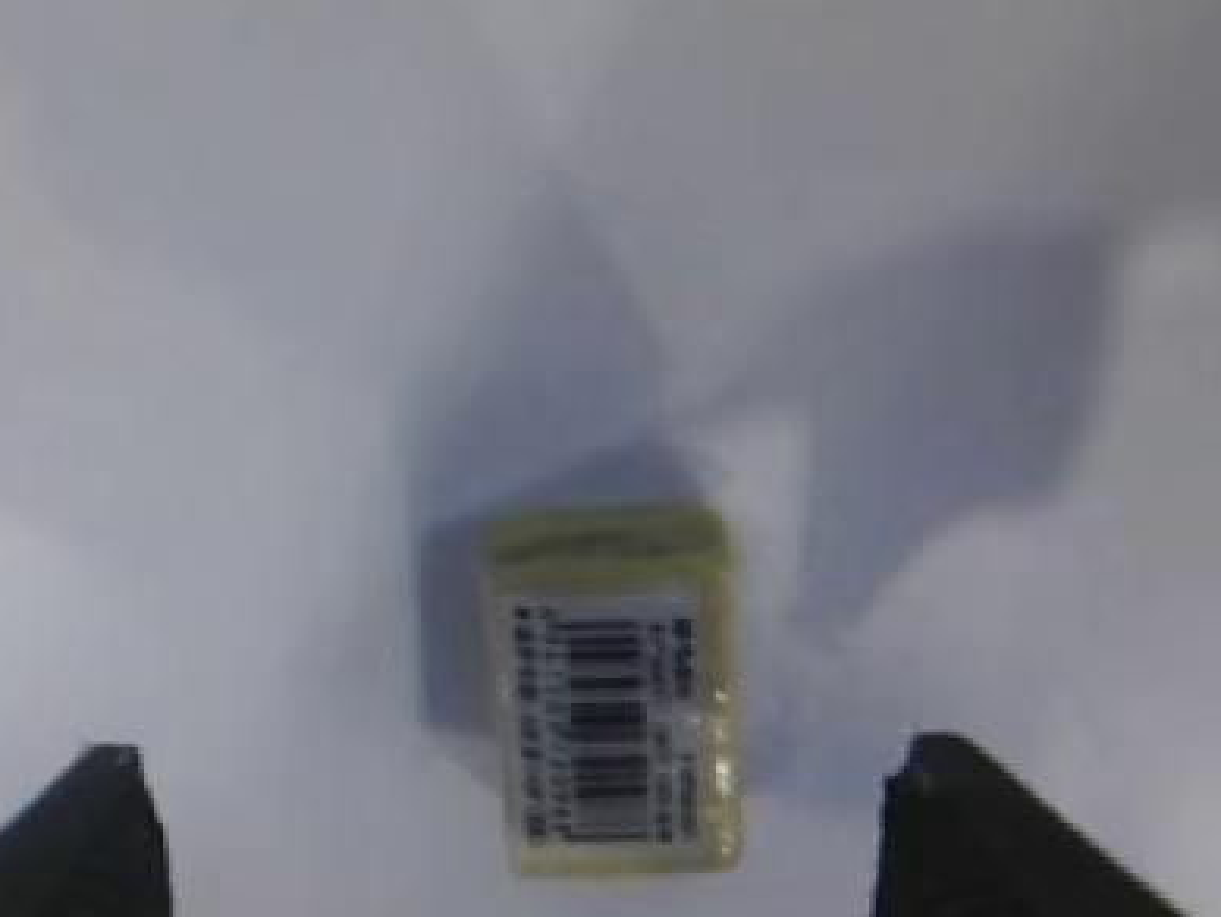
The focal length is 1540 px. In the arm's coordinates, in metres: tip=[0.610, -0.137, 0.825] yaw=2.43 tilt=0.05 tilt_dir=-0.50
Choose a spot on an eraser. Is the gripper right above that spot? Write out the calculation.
Eraser: at (610, 686)
Where the gripper would land: (518, 670)
Gap right in the image ≈ 0.008 m
Gap up in the image ≈ -0.001 m
Image right, in the arm's axes = (cos(yaw), sin(yaw)) = (cos(2.43), sin(2.43)) = (-0.757, 0.653)
Image up, in the arm's axes = (-sin(yaw), cos(yaw)) = (-0.653, -0.757)
Move = gap right × image right + gap up × image up = 0.008 × (-0.757, 0.653) + (-0.001) × (-0.653, -0.757) = (-0.005, 0.006) m
Target = tip + move = (0.610, -0.137) + (-0.005, 0.006) = (0.605, -0.131) m
Distance to move = √((-0.005)² + 0.006²) = 0.008 m
Lined up (within 0.02 m)? 0.008 < 0.02, so yes
